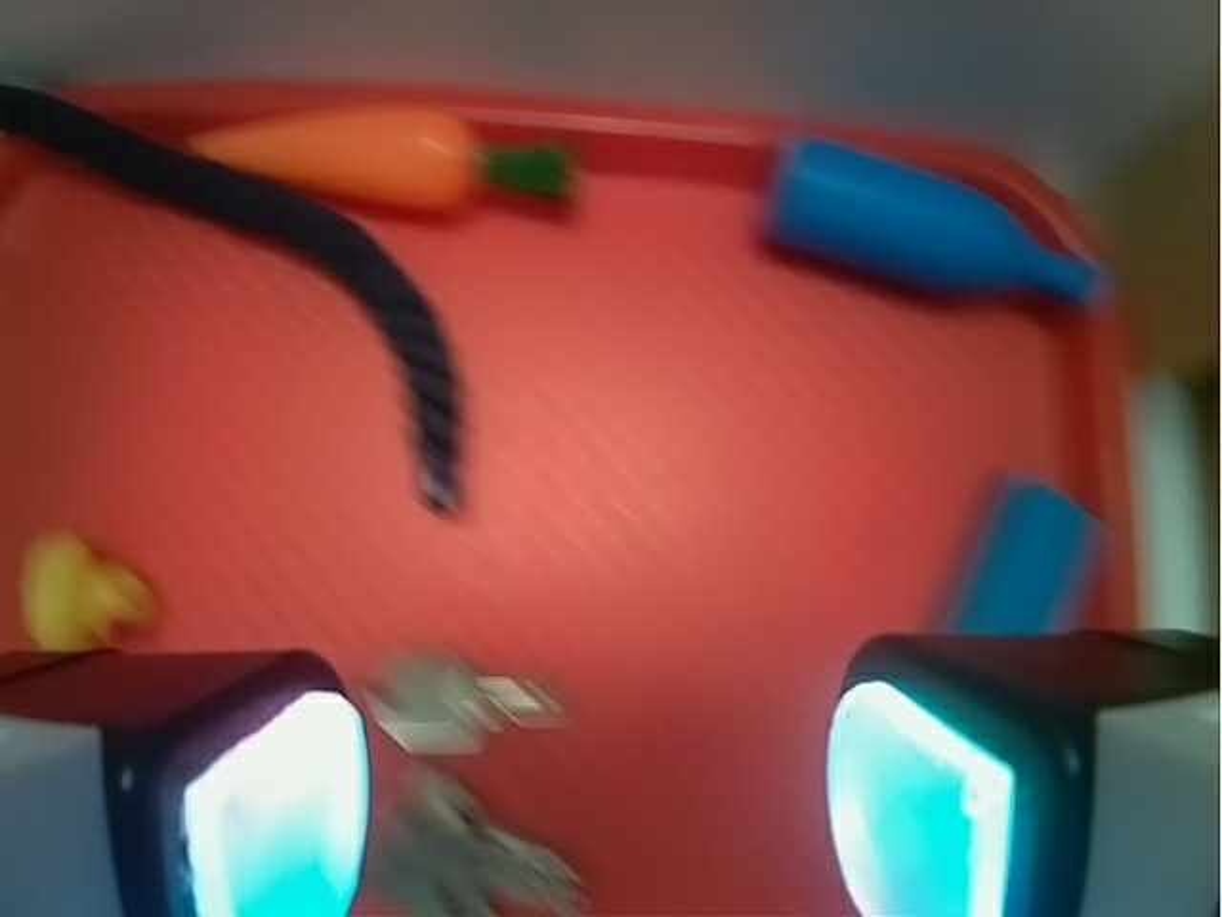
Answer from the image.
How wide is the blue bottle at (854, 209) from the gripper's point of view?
3.5 centimeters

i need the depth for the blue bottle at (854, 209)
19.6 centimeters

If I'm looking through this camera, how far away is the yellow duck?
17.5 centimeters

